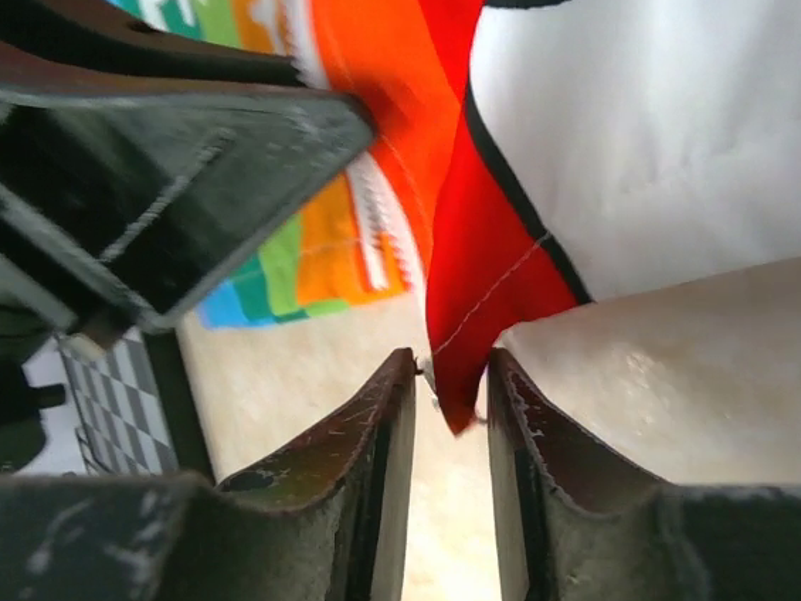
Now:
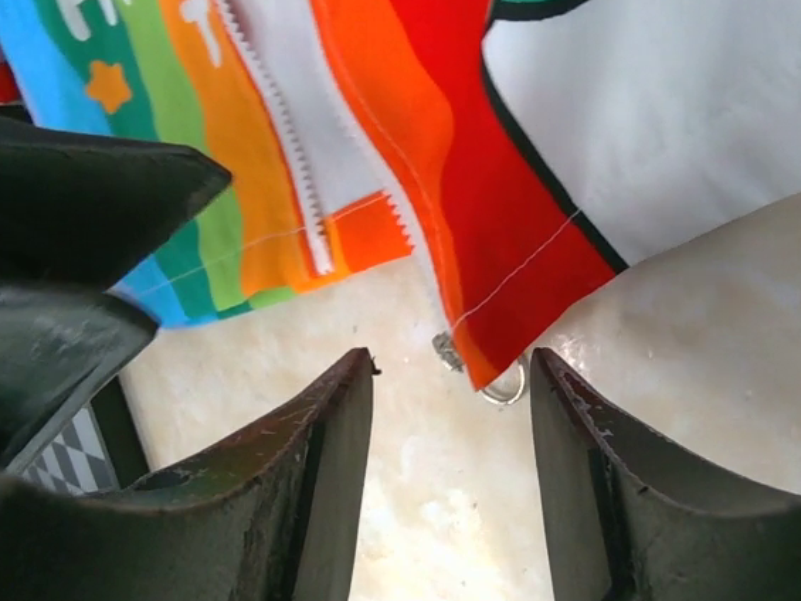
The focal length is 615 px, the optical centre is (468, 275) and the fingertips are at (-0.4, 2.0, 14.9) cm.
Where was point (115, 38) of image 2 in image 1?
[191, 38]
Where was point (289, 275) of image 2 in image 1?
[342, 287]
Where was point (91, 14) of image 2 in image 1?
[169, 14]
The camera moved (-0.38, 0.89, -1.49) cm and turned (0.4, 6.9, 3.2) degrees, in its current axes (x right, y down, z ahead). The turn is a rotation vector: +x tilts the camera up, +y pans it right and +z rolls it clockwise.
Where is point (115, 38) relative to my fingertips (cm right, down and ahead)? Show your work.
Match in image 1: (191, 38)
Lens distortion: small
With the camera's turn undone = (191, 38) rotated by (-0.4, -6.9, -3.2) degrees = (83, 46)
Shift in x = 83 - 115 = -32 px
Pixels from centre = 83 - 468 = -385 px
Depth = (focal length * move right - pixels from centre * move ahead) / shift = (615 * (-0.38) - (-385) * (-1.49)) / (-32) = (-233.7 - 573.65) / (-32) = -807.35 / (-32) = 25.2 cm
Right of the camera ~ -14.7 cm
Down from the camera ~ -9.8 cm
From the fingertips = (right, down, depth) - fingertips = (-14.7, -9.8, 25.2) - (-0.4, 2.0, 14.9) = (-14.3, -11.8, 10.3) cm
Between the fingers? no
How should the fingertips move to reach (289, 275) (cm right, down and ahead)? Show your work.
Match in image 1: (342, 287)
Lens distortion: small
With the camera's turn undone = (342, 287) rotated by (-0.4, -6.9, -3.2) degrees = (264, 301)
Shift in y = 301 - 275 = 26 px
Pixels from centre = 301 - 275 = 26 px
Depth = (focal length * move down - pixels from centre * move ahead) / shift = (615 * 0.89 - 26 * (-1.49)) / 26 = (547.35 - (-38.74)) / 26 = 586.09 / 26 = 22.5 cm
Right of the camera = (x - centre x) * depth / focal length = (289 - 468) * 22.5 / 615 = -6.5 cm
Down from the camera = (y - centre y) * depth / focal length = (275 - 275) * 22.5 / 615 = 0.0 cm
From the fingertips = (right, down, depth) - fingertips = (-6.5, 0.0, 22.5) - (-0.4, 2.0, 14.9) = (-6.1, -2.0, 7.6) cm
Between the fingers? no
